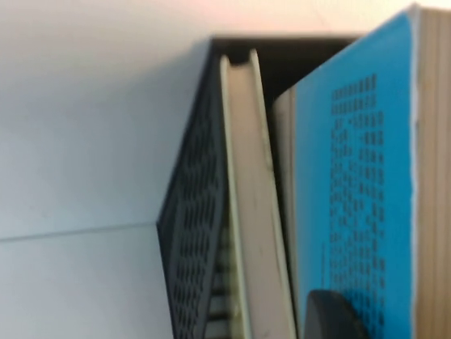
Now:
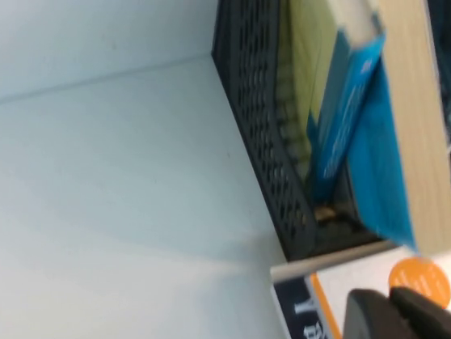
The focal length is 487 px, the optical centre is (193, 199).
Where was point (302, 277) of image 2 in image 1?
out of view
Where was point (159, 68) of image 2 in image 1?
[96, 233]
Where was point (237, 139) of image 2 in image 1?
[167, 331]
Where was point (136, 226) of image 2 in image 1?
out of view
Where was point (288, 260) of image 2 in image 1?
out of view
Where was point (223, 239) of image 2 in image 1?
out of view
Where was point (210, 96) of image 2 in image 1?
[147, 274]
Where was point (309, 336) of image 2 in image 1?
out of view
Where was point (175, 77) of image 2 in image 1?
[113, 245]
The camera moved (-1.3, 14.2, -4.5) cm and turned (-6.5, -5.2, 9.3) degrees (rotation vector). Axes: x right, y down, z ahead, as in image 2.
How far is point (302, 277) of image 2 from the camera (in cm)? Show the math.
Same point in image 1: out of view, so can't triangulate
Depth: about 41.6 cm
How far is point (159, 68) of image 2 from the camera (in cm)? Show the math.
Same point in image 1: (96, 233)
Lens distortion: small
Corrected for the turn = (96, 233) rotated by (6.5, 5.2, -9.3) degrees = (144, 189)
Shift in y = 189 - 68 = 121 px
Pixels from centre = 189 - 199 = -10 px
Depth = (focal length * move down - pixels from centre * move ahead) / shift = (487 * 14.2 - (-10) * (-4.5)) / 121 = (6915.4 - 45) / 121 = 6870.4 / 121 = 56.8 cm
